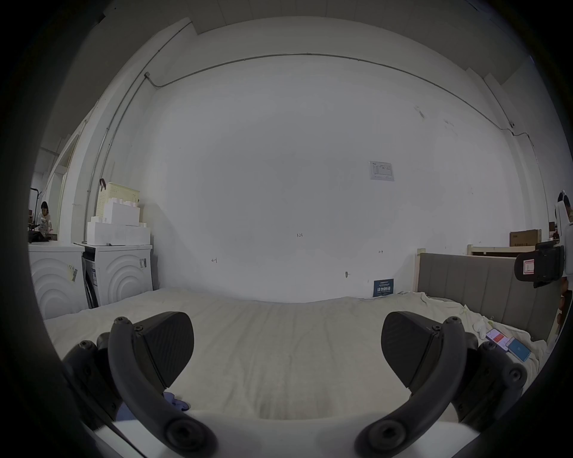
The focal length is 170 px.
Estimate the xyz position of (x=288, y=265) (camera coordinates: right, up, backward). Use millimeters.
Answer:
(6, -250, -1160)

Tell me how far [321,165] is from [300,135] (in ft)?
1.037

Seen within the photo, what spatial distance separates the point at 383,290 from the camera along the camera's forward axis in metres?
1.100

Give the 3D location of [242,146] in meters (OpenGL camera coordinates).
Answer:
(-0.365, 0.685, -1.252)

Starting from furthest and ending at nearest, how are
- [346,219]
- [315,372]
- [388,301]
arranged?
1. [346,219]
2. [388,301]
3. [315,372]

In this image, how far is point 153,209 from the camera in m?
1.274

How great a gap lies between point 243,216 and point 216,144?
2.312 ft

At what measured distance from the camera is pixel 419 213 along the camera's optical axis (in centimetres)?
112.1

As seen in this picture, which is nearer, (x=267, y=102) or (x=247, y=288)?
(x=247, y=288)

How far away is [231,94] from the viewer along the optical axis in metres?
1.318

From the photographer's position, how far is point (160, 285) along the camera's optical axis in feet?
3.980

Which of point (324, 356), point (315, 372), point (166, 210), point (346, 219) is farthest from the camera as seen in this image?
point (166, 210)

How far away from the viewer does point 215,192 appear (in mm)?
1238

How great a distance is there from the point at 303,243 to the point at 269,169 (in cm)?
60.8

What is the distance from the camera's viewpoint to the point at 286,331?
2.196ft

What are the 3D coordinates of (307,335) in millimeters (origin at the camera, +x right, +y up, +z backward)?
(85, -452, -626)

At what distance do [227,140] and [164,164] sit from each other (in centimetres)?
70.4

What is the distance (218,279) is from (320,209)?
92.2 cm

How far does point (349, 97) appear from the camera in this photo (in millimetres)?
1240

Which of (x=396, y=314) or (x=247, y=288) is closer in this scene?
(x=396, y=314)

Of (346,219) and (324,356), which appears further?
(346,219)

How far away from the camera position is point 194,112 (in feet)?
4.362

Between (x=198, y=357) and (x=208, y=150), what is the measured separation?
146.7 cm
